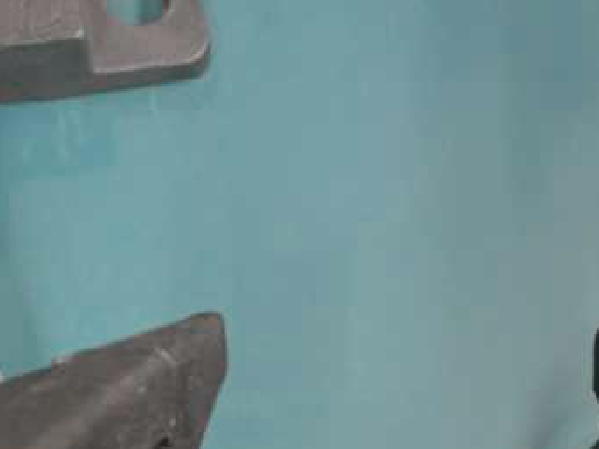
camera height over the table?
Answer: 0.276 m
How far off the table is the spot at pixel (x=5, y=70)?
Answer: 0.016 m
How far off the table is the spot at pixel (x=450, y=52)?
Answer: 0.000 m
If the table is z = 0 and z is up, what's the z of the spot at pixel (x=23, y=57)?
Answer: 0.020 m
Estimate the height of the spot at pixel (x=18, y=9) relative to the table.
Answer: 0.026 m
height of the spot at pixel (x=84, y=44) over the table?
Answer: 0.022 m
